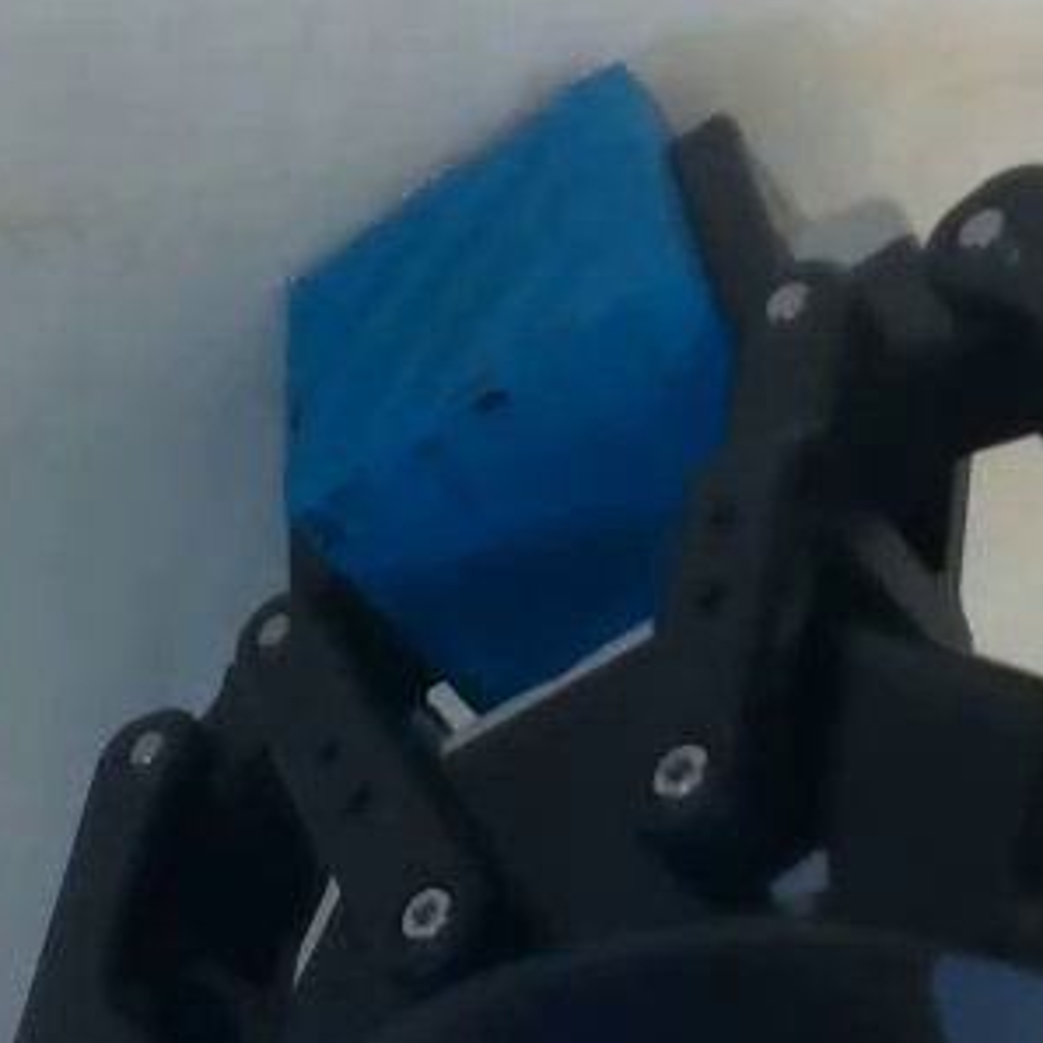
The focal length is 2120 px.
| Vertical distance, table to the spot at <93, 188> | 0 centimetres. |
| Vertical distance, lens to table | 24 centimetres. |
